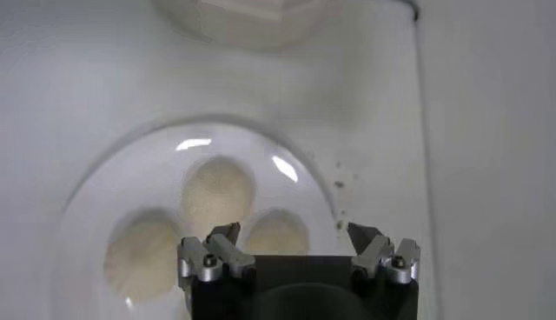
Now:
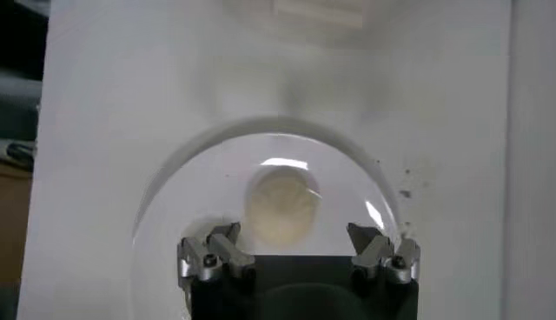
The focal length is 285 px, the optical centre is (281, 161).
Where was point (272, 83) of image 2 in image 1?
[209, 83]
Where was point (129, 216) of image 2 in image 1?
[57, 209]
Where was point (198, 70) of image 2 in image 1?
[137, 71]
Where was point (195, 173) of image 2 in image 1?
[129, 163]
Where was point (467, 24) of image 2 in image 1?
[381, 40]
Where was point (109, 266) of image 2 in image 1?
[28, 265]
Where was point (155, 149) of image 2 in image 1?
[89, 142]
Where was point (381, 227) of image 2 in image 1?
[317, 214]
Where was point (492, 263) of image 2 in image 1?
[424, 248]
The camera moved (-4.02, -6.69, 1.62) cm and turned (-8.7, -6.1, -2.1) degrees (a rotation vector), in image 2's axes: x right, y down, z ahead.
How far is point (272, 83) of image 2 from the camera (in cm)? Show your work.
Same point in image 1: (209, 83)
Lens distortion: small
With the camera's turn undone = (209, 83) rotated by (8.7, 6.1, 2.1) degrees = (241, 34)
Parallax in y = 34 − 83 = -49 px
Pixels from centre = 34 − 161 = -127 px
Depth = (focal length × move down − pixels from centre × move ahead) / parallax = (285 × (-6.69) − (-127) × 1.62) / (-49) = (-1906.65 − (-205.74)) / (-49) = -1700.91 / (-49) = 34.7 cm
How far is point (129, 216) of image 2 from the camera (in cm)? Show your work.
Same point in image 1: (57, 209)
Lens distortion: small
With the camera's turn undone = (57, 209) rotated by (8.7, 6.1, 2.1) degrees = (104, 156)
Parallax in y = 156 − 216 = -60 px
Pixels from centre = 156 − 161 = -5 px
Depth = (focal length × move down − pixels from centre × move ahead) / parallax = (285 × (-6.69) − (-5) × 1.62) / (-60) = (-1906.65 − (-8.1)) / (-60) = -1898.55 / (-60) = 31.6 cm
